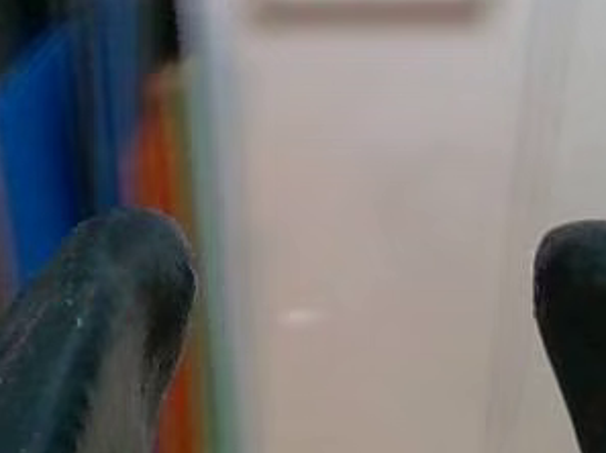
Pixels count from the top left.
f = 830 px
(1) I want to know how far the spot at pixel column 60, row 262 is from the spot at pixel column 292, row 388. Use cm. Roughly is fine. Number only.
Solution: 85
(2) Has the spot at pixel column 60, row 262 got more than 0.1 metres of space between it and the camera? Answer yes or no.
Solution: no
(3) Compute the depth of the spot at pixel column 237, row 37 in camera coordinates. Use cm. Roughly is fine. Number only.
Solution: 72
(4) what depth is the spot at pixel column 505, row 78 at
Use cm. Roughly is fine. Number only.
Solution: 73
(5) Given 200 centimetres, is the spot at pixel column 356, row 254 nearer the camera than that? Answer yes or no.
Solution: yes
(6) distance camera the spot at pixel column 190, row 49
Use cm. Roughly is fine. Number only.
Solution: 73
